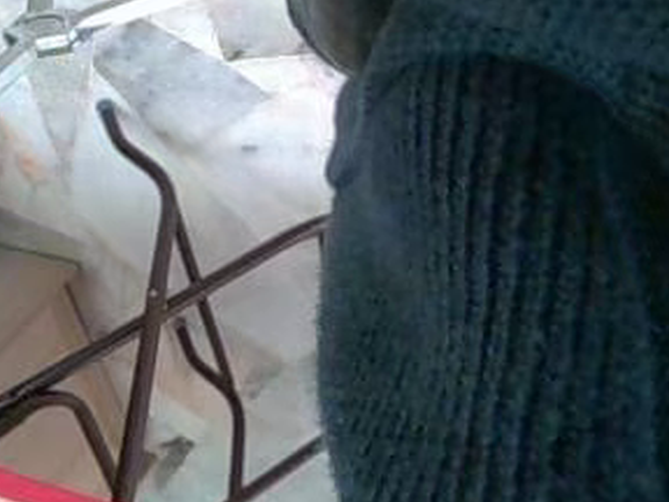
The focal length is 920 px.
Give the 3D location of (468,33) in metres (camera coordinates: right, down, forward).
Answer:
(0.009, -0.014, 0.059)

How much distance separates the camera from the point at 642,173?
59 mm

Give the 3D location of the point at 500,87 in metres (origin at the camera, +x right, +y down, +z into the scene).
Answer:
(0.011, -0.010, 0.058)

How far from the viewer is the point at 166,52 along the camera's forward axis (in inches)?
48.55

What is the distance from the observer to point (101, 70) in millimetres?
1313

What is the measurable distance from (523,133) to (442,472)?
0.022 meters

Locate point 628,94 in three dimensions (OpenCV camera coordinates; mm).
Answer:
(19, -10, 57)

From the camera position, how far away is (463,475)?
60 mm

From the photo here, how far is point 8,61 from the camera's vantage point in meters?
0.881

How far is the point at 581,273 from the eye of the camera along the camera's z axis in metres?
0.057

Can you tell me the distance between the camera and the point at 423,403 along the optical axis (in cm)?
6.2

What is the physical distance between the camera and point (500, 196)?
0.057m

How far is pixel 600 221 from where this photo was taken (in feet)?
0.187
